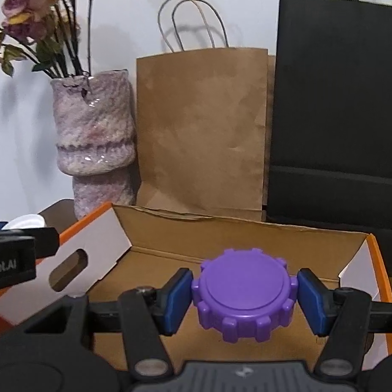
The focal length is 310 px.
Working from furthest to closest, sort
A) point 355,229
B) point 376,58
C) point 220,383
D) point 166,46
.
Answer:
point 166,46
point 355,229
point 376,58
point 220,383

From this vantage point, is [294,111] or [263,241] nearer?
[294,111]

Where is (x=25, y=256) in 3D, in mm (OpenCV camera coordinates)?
(-75, 25, 120)

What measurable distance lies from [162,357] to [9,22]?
41.7 cm

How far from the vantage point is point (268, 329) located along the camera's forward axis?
0.119m

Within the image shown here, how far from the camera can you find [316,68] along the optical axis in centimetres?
29.8

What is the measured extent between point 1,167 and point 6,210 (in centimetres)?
13.5

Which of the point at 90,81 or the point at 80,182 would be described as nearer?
the point at 90,81

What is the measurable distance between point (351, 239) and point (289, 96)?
0.171 meters

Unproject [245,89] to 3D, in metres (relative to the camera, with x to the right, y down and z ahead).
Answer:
(0.061, -0.137, 0.384)

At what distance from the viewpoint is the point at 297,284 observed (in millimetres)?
130

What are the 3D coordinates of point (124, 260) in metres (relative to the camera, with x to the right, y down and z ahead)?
(-0.095, 0.085, 0.401)

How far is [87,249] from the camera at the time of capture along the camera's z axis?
1.168 feet

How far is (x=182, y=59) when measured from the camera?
40.7 centimetres

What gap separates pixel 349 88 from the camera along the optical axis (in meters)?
0.291

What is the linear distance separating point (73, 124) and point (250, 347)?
36.4cm

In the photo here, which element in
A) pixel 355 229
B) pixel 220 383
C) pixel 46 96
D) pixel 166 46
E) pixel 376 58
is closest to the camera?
pixel 220 383

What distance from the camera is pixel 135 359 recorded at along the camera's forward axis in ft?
0.201

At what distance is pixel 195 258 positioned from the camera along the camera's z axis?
396mm

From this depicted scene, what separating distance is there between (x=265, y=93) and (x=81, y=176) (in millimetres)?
297

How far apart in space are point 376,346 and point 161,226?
28.5cm

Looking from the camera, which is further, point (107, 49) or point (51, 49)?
point (107, 49)

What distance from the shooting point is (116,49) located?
49.0 centimetres
